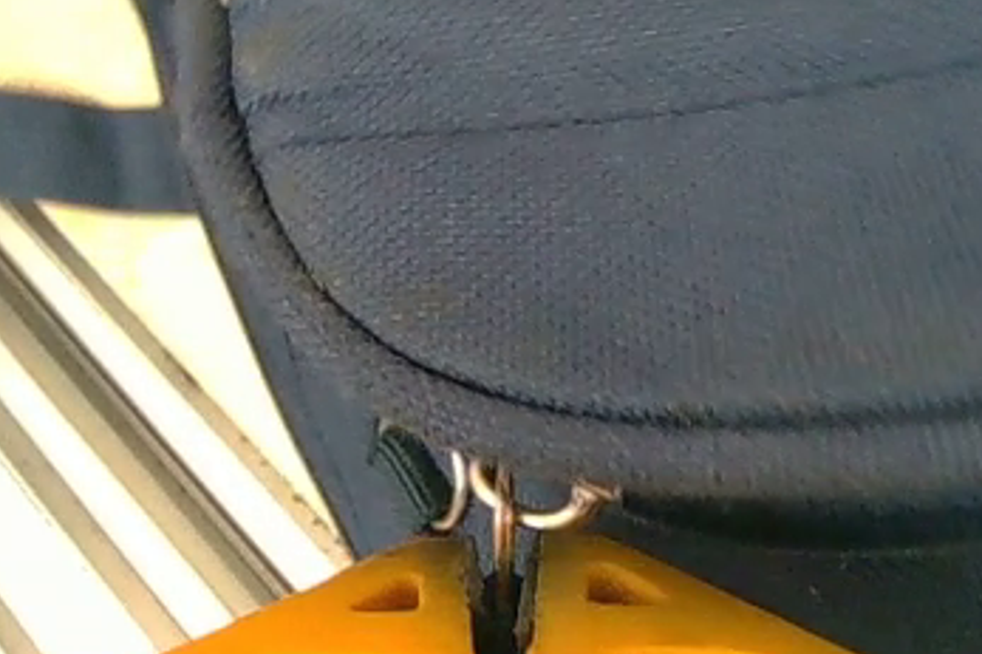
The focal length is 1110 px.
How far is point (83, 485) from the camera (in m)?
0.24
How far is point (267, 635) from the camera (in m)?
0.07
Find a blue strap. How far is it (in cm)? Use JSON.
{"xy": [9, 142], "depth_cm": 24.9}
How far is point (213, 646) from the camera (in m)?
0.07
